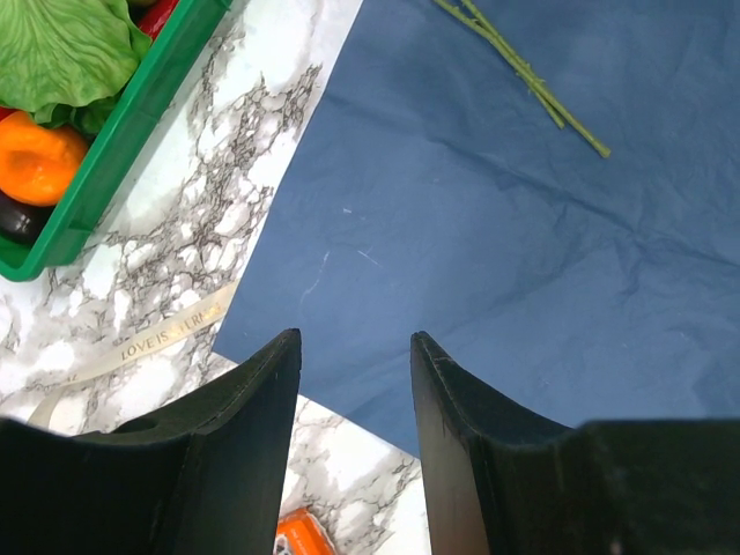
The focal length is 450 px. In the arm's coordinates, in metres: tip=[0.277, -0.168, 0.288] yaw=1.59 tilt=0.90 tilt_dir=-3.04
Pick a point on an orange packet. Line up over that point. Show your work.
Orange packet: pixel (302, 537)
Spot straight below the gripper: (397, 310)
Gap right in the image ≈ -0.087 m
Gap up in the image ≈ -0.206 m
Image right, in the arm's axes = (cos(yaw), sin(yaw)) = (cos(1.59), sin(1.59)) = (-0.019, 1.000)
Image up, in the arm's axes = (-sin(yaw), cos(yaw)) = (-1.000, -0.019)
Move = gap right × image right + gap up × image up = -0.087 × (-0.019, 1.000) + (-0.206) × (-1.000, -0.019) = (0.208, -0.083) m
Target = tip + move = (0.277, -0.168) + (0.208, -0.083) = (0.485, -0.251) m
Distance to move = √(0.208² + (-0.083)²) = 0.224 m
Already lined up (within 0.02 m)? 0.224 ≥ 0.02, so no
